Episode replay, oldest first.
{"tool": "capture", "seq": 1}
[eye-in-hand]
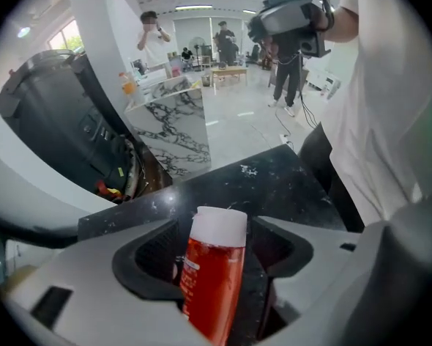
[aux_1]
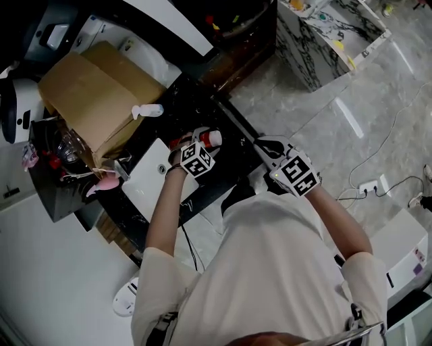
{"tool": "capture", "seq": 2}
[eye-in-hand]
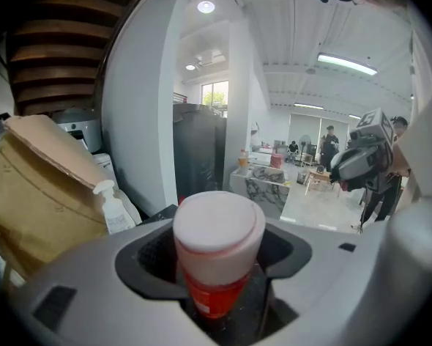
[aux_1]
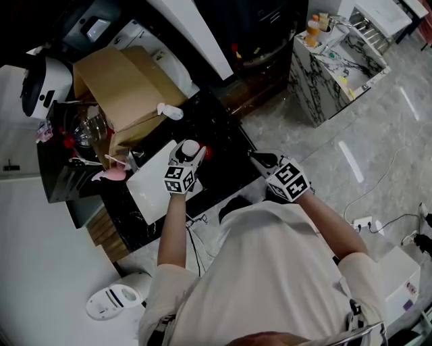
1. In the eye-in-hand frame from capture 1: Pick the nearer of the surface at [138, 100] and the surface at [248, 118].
the surface at [138, 100]
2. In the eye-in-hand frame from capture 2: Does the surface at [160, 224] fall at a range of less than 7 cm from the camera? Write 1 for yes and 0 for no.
0
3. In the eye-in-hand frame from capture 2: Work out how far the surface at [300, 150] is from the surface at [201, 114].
555 cm
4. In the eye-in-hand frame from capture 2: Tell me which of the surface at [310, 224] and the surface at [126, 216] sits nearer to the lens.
the surface at [126, 216]
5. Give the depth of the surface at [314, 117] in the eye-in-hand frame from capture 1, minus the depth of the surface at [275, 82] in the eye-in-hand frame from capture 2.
-94 cm
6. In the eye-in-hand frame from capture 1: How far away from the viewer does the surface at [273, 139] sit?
149 cm
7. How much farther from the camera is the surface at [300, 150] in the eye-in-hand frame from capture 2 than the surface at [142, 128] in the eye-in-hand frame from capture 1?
388 cm
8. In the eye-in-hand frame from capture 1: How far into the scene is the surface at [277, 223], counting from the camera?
7 cm
